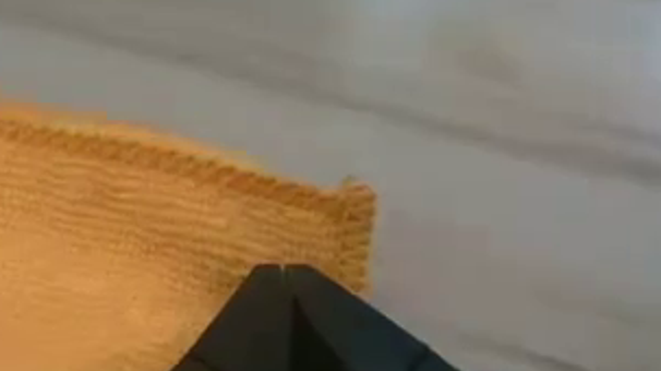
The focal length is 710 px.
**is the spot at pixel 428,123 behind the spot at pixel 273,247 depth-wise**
yep

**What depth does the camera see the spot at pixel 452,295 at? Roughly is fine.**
around 12 cm

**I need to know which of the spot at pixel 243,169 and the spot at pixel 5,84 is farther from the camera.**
the spot at pixel 5,84

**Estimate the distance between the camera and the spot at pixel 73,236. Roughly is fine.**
around 11 cm

